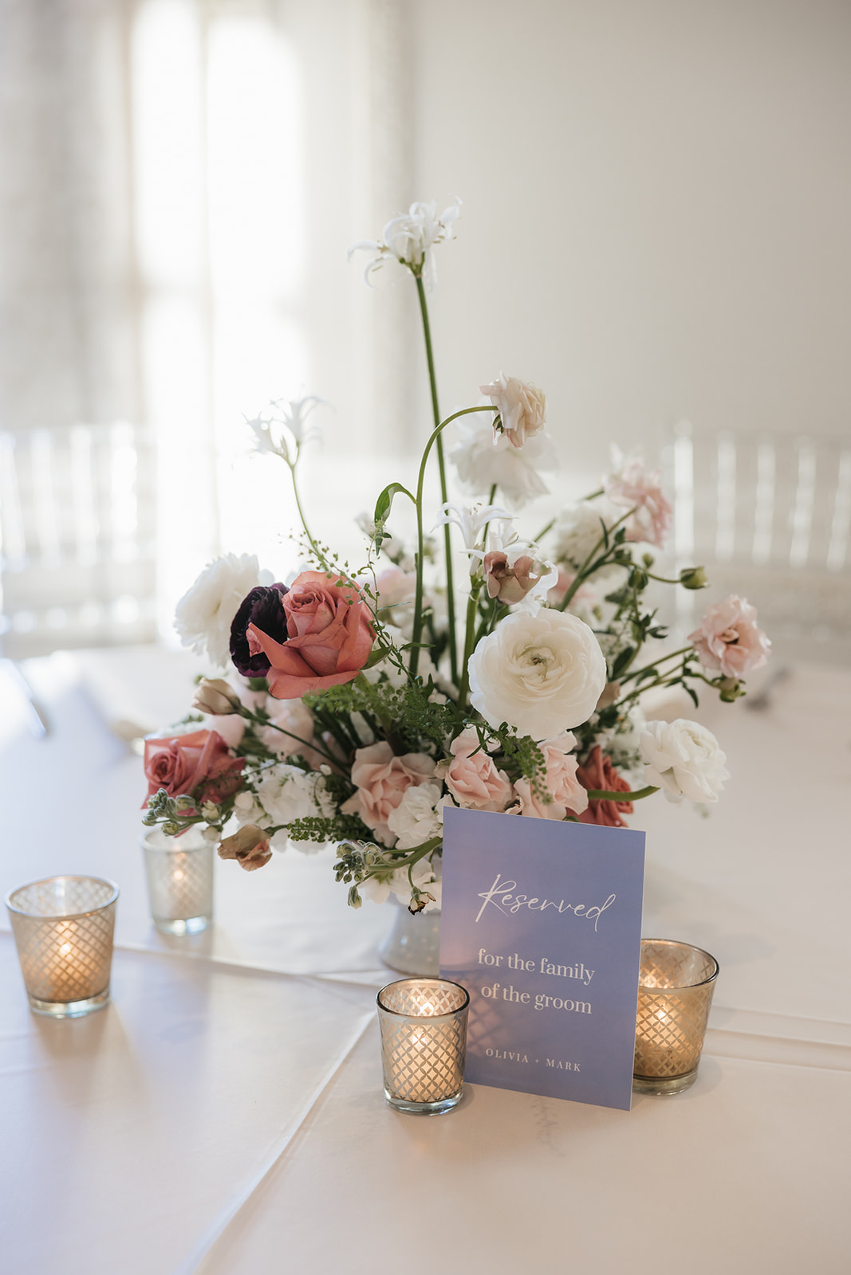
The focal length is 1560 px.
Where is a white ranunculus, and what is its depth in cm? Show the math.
Location: (537, 673)
Edge pixels: (471, 690), (602, 657)
Size in the image = √((602 - 471)² + (690 - 657)²) = 135 px
Actual size ≈ 7.5 cm
Distance from the camera = focal length × actual size / size in the image = 1560 × 7.5 / 135 = 86.7 cm
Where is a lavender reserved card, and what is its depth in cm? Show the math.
Location: (545, 951)
Edge pixels: (519, 816), (573, 1100)
Size in the image = √((573 - 519)² + (1100 - 816)²) = 289 px
Actual size ≈ 17.1 cm
Distance from the camera = focal length × actual size / size in the image = 1560 × 17.1 / 289 = 92.3 cm
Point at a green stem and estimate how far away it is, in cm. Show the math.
Location: (442, 484)
Edge pixels: (419, 274), (457, 684)
Size in the image = √((457 - 419)² + (684 - 274)²) = 412 px
Actual size ≈ 27.6 cm
Distance from the camera = focal length × actual size / size in the image = 1560 × 27.6 / 412 = 104.5 cm
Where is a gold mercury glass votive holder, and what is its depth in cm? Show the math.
Location: (671, 1015)
Edge pixels: (661, 1094), (679, 943)
Size in the image = √((679 - 661)² + (1094 - 943)²) = 152 px
Actual size ≈ 9.1 cm
Distance from the camera = focal length × actual size / size in the image = 1560 × 9.1 / 152 = 93.4 cm
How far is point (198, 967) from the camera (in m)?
1.089
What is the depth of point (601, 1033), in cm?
91.8
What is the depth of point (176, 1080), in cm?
95.4
